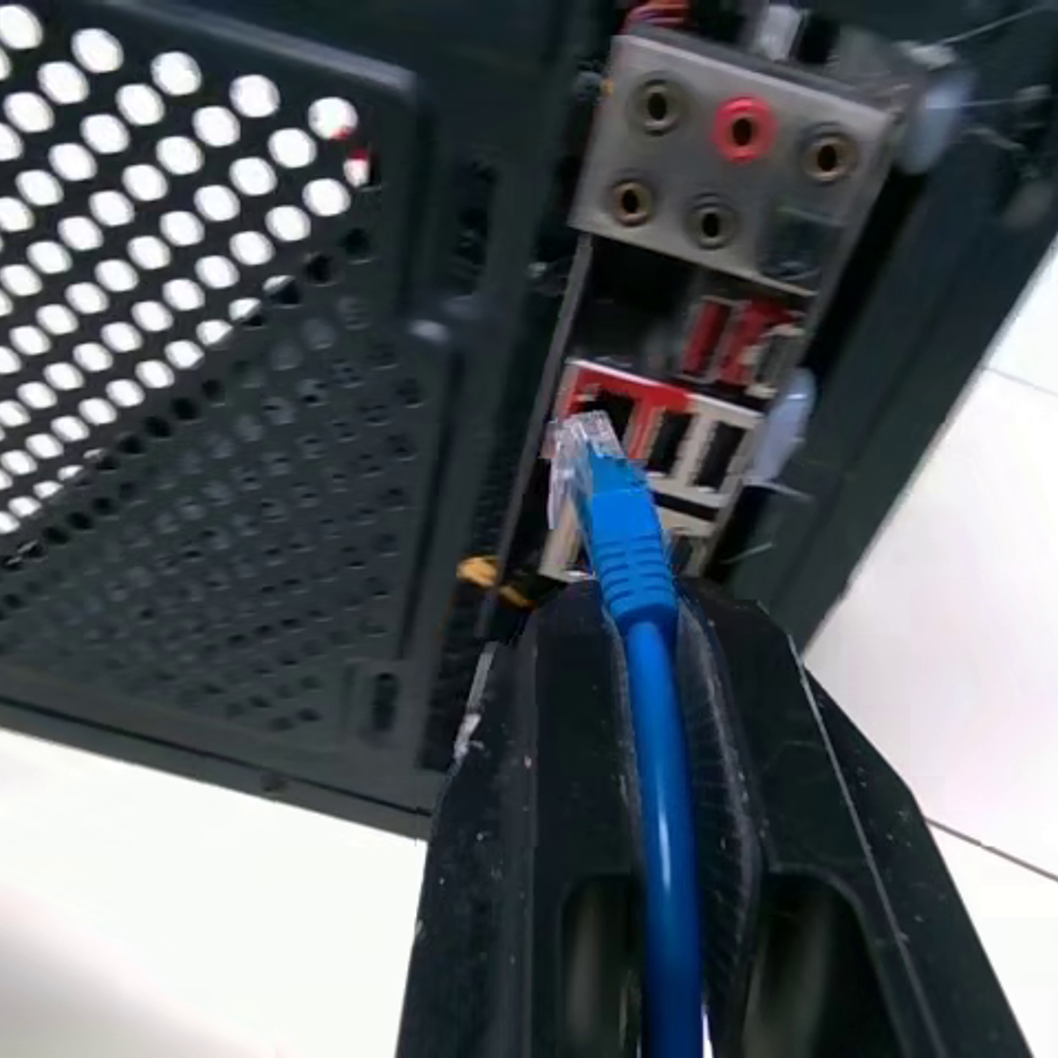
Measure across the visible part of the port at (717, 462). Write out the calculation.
Actual size ≈ 1.1 cm
Edges: (707, 487), (732, 426)
Size in pixels = √((732 − 707)² + (487 − 426)²) = 66 px
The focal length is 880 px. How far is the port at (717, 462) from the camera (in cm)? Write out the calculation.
Distance from the camera = focal length × actual size / size in pixels = 880 × 1.1 / 66 = 14.7 cm
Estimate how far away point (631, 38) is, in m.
0.107
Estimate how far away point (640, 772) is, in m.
0.069
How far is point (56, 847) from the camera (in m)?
0.189
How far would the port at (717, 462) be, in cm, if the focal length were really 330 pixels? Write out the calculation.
Distance from the camera = focal length × actual size / size in pixels = 330 × 1.1 / 66 = 5.5 cm
